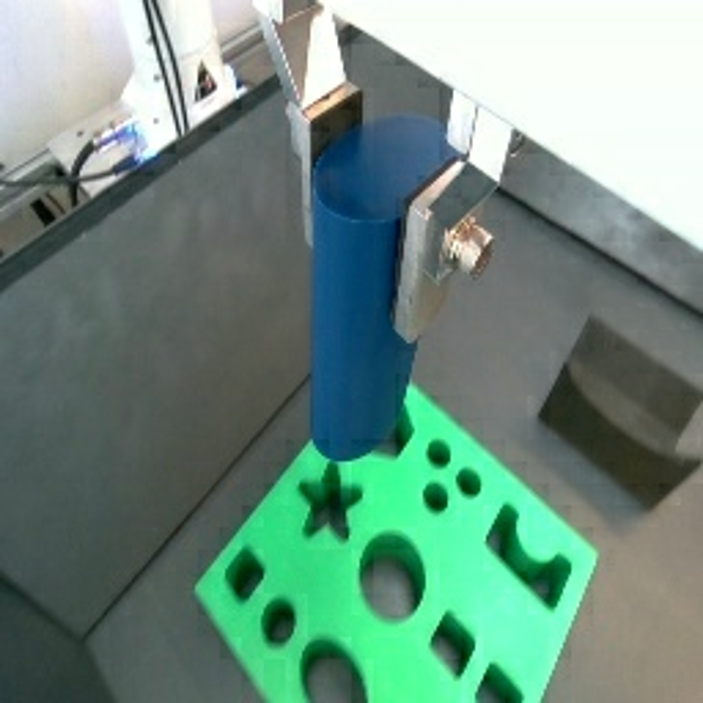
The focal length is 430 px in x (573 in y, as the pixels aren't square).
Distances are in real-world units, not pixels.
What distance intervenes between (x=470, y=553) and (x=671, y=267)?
40.1 cm

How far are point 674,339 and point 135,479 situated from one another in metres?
0.60

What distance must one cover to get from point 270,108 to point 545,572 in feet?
1.39

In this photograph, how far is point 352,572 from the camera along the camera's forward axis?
34.1 cm

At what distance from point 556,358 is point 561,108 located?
47.7 cm

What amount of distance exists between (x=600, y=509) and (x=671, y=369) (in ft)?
0.46

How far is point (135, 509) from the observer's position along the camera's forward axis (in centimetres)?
38.5

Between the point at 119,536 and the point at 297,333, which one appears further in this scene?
the point at 297,333

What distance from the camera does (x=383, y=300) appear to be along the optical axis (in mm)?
134

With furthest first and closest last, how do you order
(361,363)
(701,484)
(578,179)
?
(578,179) → (701,484) → (361,363)

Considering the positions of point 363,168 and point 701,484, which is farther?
point 701,484

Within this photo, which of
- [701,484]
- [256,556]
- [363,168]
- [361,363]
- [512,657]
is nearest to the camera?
[363,168]

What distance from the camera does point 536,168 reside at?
0.60 meters

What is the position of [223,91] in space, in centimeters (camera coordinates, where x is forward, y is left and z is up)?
(58.7, 16.4, 27.1)

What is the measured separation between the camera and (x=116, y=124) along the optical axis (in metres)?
0.61

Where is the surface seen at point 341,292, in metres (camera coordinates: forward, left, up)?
(0.133, 0.000, 0.014)

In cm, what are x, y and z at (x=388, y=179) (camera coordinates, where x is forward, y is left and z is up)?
(12.6, -1.3, 3.8)

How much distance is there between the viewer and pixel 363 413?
16.8 centimetres

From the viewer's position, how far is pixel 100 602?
0.37m

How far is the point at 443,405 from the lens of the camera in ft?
1.53

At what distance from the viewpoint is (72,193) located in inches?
25.00

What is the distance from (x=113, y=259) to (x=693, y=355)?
0.62 metres
